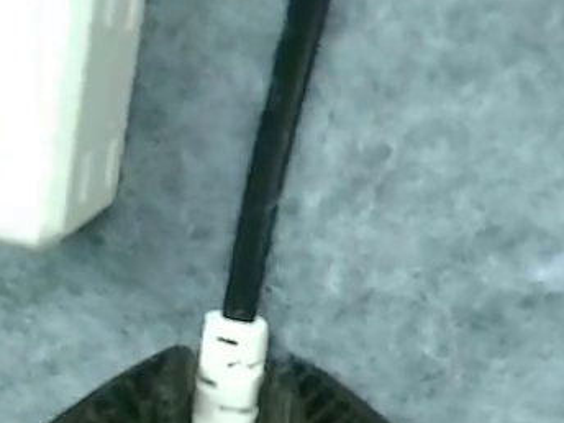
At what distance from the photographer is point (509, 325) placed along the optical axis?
0.11 metres

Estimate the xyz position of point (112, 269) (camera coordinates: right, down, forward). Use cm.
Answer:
(-2.7, 0.9, 11.5)

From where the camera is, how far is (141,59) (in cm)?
10.6

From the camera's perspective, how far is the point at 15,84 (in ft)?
0.26

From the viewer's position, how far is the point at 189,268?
0.11 meters

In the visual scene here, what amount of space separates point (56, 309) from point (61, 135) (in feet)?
0.14

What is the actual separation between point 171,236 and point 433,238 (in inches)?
1.55

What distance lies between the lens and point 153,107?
0.352 feet

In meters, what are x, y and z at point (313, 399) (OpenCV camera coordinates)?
(0.005, 0.027, 0.108)

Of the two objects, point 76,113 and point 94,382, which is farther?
point 94,382

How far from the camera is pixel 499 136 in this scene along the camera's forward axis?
0.347 feet

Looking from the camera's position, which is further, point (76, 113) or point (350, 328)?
point (350, 328)

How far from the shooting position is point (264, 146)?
0.10m

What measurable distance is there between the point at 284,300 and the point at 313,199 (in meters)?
0.02

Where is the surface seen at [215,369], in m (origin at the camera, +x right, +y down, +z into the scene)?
(-0.010, 0.024, 0.111)

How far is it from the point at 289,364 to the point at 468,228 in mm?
34

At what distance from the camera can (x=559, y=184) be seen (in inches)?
4.21

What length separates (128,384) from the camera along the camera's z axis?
4.20 inches

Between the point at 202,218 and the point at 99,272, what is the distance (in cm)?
1.9

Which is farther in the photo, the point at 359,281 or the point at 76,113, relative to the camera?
the point at 359,281
